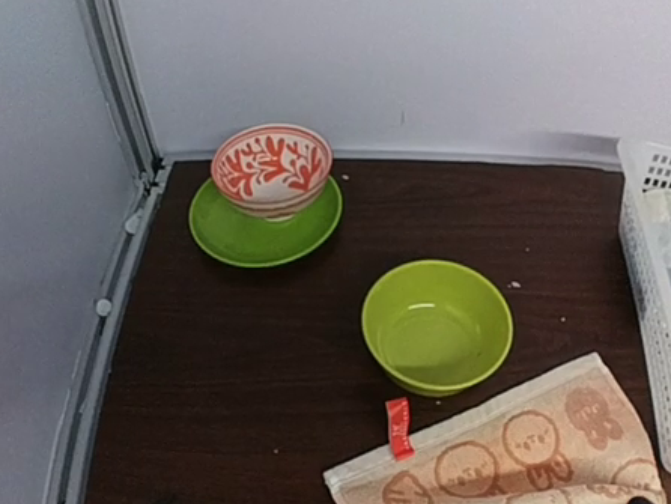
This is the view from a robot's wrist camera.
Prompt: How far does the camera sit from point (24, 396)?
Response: 35 centimeters.

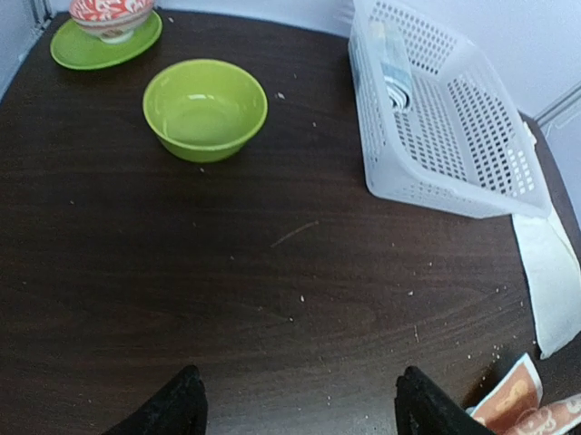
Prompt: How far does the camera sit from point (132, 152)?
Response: 26 centimeters.

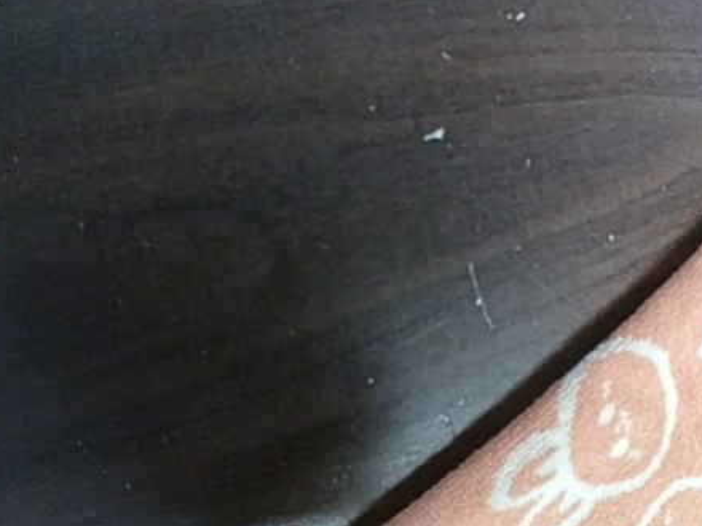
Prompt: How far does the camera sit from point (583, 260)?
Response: 14 centimeters.

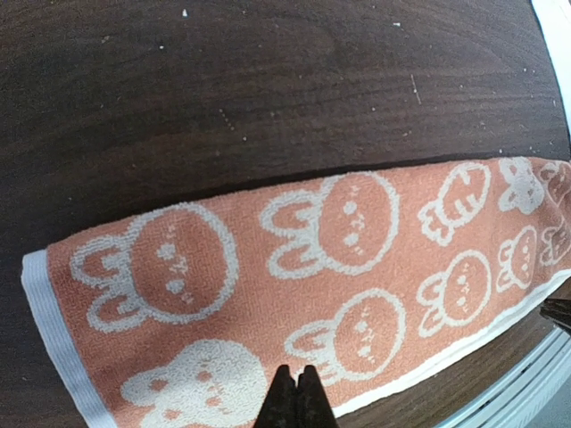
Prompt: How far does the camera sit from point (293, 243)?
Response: 12 centimeters.

